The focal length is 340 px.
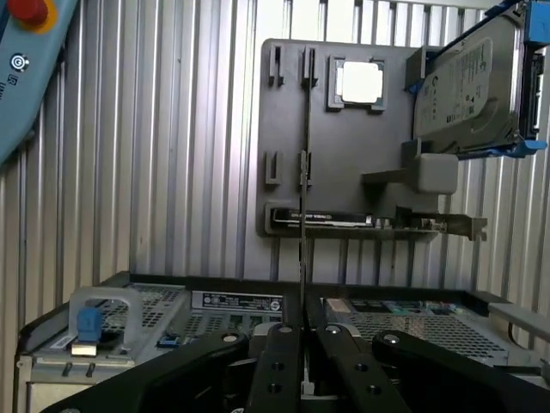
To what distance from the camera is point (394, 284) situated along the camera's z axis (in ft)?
1.304

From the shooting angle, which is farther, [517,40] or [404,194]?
[404,194]

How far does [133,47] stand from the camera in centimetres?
36.6

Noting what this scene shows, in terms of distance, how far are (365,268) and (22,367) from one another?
0.324m

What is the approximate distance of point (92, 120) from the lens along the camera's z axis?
367mm

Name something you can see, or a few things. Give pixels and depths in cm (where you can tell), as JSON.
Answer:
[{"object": "ram", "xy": [301, 259]}, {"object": "grey holder", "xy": [344, 164], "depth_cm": 37.8}]

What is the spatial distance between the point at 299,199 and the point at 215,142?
4.44 inches

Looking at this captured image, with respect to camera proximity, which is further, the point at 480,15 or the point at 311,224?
the point at 480,15

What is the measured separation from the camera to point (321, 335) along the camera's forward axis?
0.346ft

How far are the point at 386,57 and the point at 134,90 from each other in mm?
281

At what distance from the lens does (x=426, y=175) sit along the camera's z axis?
0.795 ft

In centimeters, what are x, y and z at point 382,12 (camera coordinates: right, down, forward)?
(12.4, -22.5, 38.1)

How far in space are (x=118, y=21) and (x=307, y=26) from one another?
0.678 ft

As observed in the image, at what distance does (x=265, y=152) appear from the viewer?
375 millimetres

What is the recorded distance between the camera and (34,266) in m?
0.370

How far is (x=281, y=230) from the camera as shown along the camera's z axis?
346mm

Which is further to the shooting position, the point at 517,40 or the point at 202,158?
the point at 202,158

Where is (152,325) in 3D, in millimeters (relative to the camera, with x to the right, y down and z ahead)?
(-97, 92, 268)
